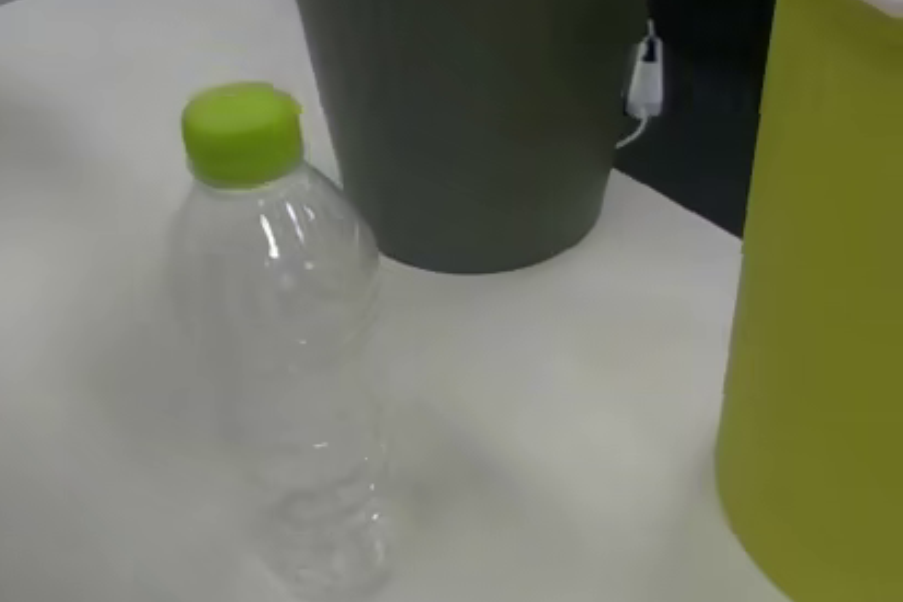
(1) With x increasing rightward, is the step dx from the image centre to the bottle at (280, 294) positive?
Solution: no
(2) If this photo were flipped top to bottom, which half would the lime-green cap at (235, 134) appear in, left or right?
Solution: left
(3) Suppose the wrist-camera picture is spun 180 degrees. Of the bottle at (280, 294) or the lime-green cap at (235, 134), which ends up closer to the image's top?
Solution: the bottle
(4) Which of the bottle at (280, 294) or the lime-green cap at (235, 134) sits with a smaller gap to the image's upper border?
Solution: the lime-green cap
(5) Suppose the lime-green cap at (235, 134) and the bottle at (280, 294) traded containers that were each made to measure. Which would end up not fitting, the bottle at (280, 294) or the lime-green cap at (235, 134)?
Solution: the bottle
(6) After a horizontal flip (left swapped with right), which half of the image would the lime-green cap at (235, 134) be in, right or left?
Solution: right
